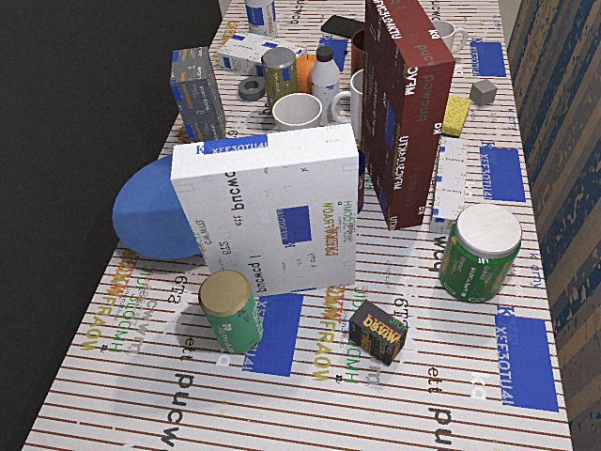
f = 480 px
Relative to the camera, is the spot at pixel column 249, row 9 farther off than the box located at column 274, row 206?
Yep.
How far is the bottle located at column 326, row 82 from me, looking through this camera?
87.6cm.
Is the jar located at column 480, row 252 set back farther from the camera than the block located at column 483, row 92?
Nope.
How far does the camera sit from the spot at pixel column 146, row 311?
72.2cm.
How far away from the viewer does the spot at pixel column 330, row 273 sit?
69.1cm.
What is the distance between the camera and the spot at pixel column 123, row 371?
66.7cm.
